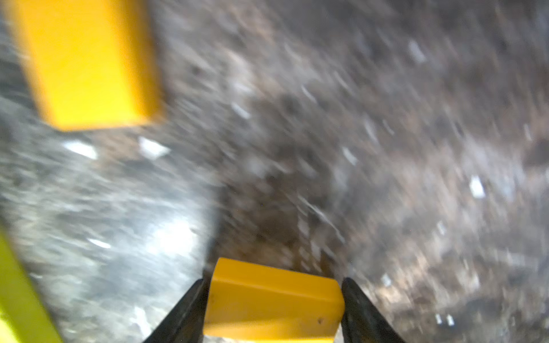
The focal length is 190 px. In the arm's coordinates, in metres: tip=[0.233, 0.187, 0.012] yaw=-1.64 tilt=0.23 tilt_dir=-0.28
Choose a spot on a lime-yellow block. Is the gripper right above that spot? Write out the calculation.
Lime-yellow block: pixel (266, 303)
Going straight down, the gripper lands at: (273, 283)
Gap right in the image ≈ -0.003 m
Gap up in the image ≈ 0.005 m (measured parallel to the ground, though from here the point appears below the landing spot)
Image right, in the arm's axes = (cos(yaw), sin(yaw)) = (cos(-1.64), sin(-1.64)) = (-0.069, -0.998)
Image up, in the arm's axes = (-sin(yaw), cos(yaw)) = (0.998, -0.069)
Move = gap right * image right + gap up * image up = -0.003 * (-0.069, -0.998) + 0.005 * (0.998, -0.069) = (0.005, 0.003) m
New position = tip + move = (0.233, 0.187) + (0.005, 0.003) = (0.238, 0.190) m
Length of the move = sqrt(0.005^2 + 0.003^2) = 0.006 m
Lined up (within 0.02 m)? 0.006 < 0.02, so yes
